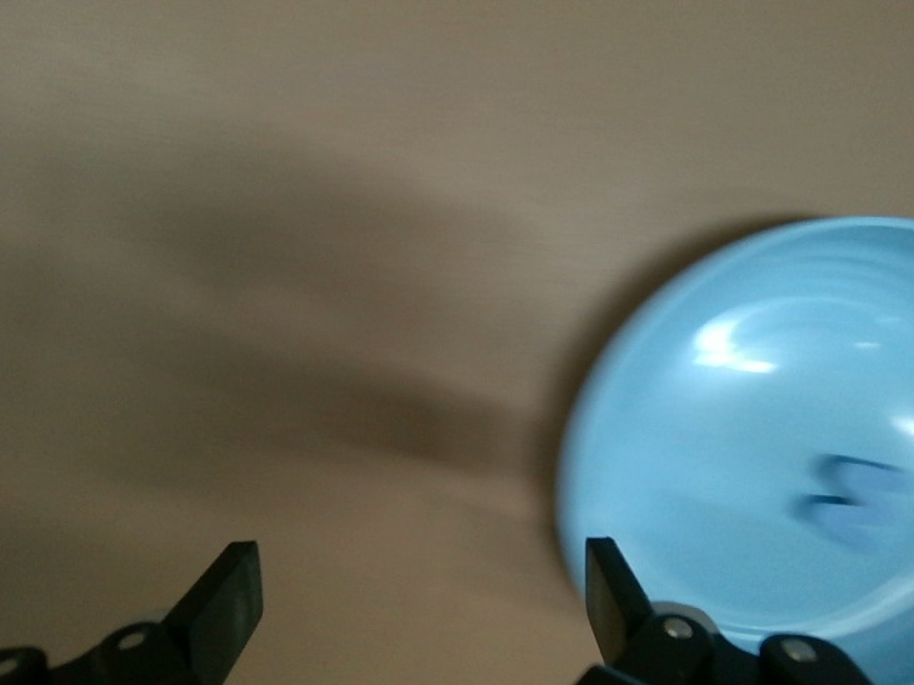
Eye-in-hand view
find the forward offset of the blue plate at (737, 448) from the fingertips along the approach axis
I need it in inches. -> 2.3 inches more.
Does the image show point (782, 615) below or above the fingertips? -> Point (782, 615) appears below the fingertips in the image.
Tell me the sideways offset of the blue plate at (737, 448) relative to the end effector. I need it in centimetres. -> Just about 12.3 centimetres right.
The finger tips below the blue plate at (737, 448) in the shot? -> Yes.
